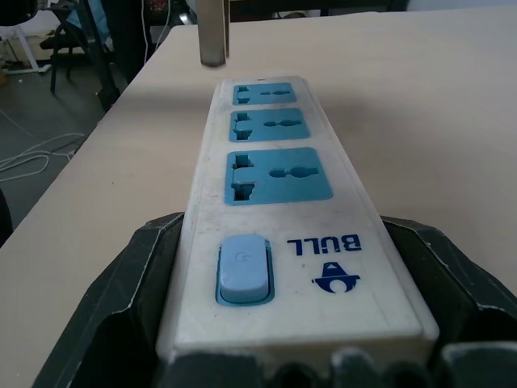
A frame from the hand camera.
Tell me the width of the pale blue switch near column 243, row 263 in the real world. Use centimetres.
About 1.0 cm.

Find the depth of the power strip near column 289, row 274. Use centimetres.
About 7.0 cm.

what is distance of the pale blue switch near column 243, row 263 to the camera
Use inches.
About 2.8 in.

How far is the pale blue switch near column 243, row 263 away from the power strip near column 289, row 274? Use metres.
About 0.010 m.

